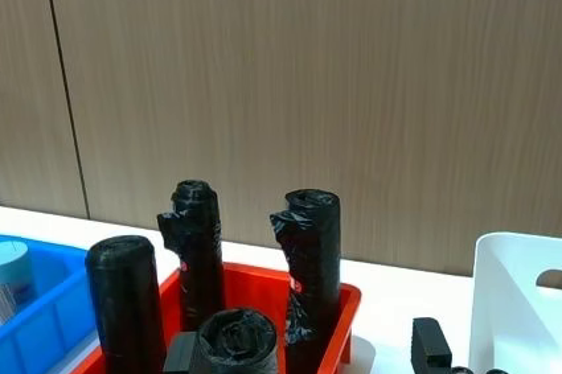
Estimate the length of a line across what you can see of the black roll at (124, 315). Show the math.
True span: about 4.2 cm
Edge pixels: (96, 319), (161, 312)
Apparent span = sqrt((161 - 96)^2 + (319 - 312)^2) = 65 px
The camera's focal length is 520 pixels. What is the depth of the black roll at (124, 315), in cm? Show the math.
Depth = focal length * true span / apparent span = 520 * 4.2 / 65 = 33.6 cm
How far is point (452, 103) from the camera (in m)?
0.544
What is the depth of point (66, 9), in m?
0.648
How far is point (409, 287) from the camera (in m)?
0.593
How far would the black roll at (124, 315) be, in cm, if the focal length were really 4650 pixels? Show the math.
Depth = focal length * true span / apparent span = 4650 * 4.2 / 65 = 300.5 cm
